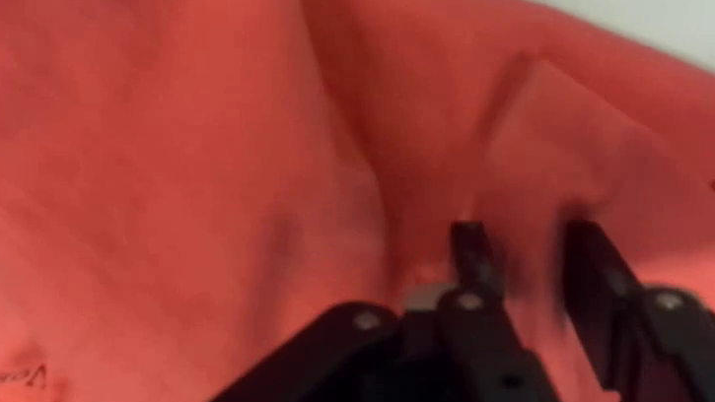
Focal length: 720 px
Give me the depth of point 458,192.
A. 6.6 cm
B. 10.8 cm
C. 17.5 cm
C
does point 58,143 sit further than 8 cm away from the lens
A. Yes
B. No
A
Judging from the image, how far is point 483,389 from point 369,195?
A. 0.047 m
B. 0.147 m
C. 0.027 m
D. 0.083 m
D
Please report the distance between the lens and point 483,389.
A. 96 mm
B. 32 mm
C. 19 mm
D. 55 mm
A
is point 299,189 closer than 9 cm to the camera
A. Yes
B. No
B
